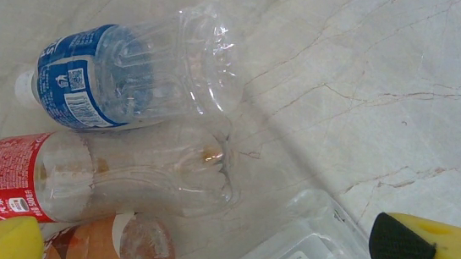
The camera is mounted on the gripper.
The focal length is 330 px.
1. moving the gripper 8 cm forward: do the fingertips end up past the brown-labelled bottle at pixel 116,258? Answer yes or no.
Yes.
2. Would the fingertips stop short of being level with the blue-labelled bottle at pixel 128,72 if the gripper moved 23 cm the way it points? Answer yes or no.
No.
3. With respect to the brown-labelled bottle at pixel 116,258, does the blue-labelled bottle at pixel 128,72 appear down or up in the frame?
Up.
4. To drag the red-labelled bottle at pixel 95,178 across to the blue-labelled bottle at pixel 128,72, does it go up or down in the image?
Up.
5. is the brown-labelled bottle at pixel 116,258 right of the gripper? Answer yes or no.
No.
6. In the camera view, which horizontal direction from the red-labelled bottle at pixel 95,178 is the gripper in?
Right.
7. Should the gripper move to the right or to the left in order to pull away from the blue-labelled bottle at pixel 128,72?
Right.
